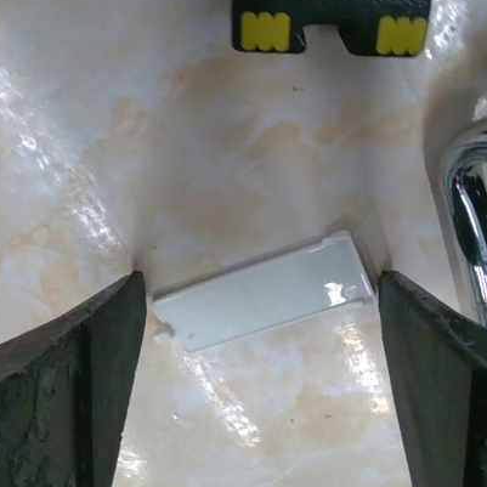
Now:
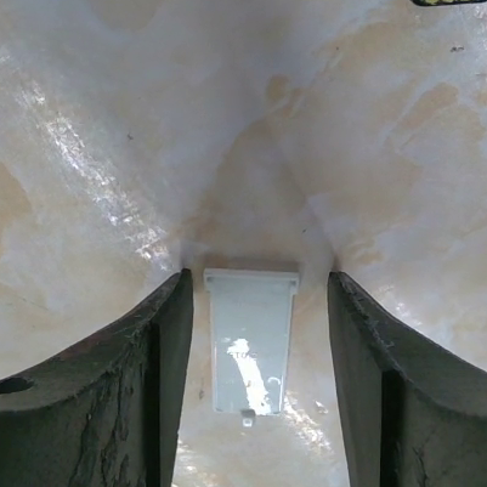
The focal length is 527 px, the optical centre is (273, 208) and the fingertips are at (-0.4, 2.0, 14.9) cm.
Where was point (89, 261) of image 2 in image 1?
out of view
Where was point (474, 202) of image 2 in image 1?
[318, 233]
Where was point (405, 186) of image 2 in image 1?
[250, 213]
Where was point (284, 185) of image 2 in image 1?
[131, 202]
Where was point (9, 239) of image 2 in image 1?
out of view
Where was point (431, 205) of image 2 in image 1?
[277, 233]
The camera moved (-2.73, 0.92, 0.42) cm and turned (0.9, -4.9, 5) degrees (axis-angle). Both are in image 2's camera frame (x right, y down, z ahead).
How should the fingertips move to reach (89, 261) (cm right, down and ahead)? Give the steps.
In image 1: out of view, so can't triangulate
Depth ≈ 14.8 cm
Right of the camera = (x - centre x) * depth / focal length = (89 - 273) * 14.8 / 527 = -5.2 cm
Down from the camera = (y - centre y) * depth / focal length = (261 - 208) * 14.8 / 527 = 1.5 cm
Offset = (right, down, depth) - fingertips = (-5.2, 1.5, 14.8) - (-0.4, 2.0, 14.9) = (-4.8, -0.5, -0.1) cm
Would the fingertips close on that exact spot? maybe
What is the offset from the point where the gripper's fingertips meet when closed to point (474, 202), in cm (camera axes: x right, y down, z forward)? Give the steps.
In image 1: (318, 233)
Lens distortion: small
With the camera's turn undone = (318, 233) rotated by (-0.9, 4.9, -5) degrees = (366, 236)
Disparity in x = 366 - 474 = -108 px
Pixels from centre = 366 - 273 = 93 px
Depth = (focal length * move right - pixels from centre * move ahead) / disparity = (527 * (-2.73) - 93 * 0.42) / (-108) = (-1438.71 - 39.06) / (-108) = -1477.77 / (-108) = 13.7 cm
Right of the camera = (x - centre x) * depth / focal length = (474 - 273) * 13.7 / 527 = 5.2 cm
Down from the camera = (y - centre y) * depth / focal length = (202 - 208) * 13.7 / 527 = -0.2 cm
Offset = (right, down, depth) - fingertips = (5.2, -0.2, 13.7) - (-0.4, 2.0, 14.9) = (5.6, -2.2, -1.2) cm
Would the fingertips close on that exact spot? no
